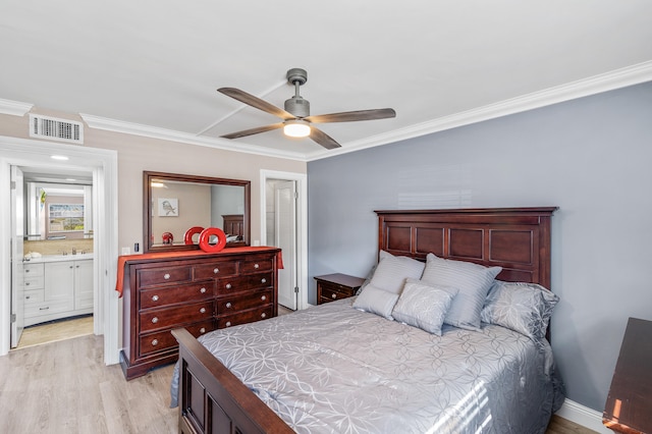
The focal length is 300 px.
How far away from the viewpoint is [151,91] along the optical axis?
2.39 m

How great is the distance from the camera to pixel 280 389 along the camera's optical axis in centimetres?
146

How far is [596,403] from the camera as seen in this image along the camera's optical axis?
2193 millimetres

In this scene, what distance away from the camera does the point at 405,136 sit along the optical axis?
134 inches

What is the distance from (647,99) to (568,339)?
1763 mm

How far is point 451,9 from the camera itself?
146cm

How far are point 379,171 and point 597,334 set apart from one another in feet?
8.10

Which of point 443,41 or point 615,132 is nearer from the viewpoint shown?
point 443,41

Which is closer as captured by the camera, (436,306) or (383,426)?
(383,426)

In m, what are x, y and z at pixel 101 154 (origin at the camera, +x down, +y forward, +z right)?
(-0.63, 3.07, -2.27)

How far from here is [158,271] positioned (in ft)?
9.58

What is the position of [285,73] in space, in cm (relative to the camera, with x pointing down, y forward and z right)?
(-98, 208, -27)

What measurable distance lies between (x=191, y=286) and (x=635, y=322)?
3.53 metres

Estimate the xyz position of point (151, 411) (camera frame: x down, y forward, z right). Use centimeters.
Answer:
(151, 237, -136)

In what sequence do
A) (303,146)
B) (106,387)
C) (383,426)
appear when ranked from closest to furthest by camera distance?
1. (383,426)
2. (106,387)
3. (303,146)

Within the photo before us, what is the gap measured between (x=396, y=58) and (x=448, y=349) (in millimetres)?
1840

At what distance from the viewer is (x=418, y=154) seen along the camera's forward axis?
334cm

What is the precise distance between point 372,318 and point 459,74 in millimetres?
1925

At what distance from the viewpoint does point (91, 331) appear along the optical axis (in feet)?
13.0

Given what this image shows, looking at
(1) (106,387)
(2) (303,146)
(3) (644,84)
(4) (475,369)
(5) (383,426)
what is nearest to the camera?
(5) (383,426)

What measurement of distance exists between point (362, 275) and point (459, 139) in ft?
6.54

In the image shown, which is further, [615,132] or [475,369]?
[615,132]

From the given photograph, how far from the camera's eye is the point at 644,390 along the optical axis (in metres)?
1.16
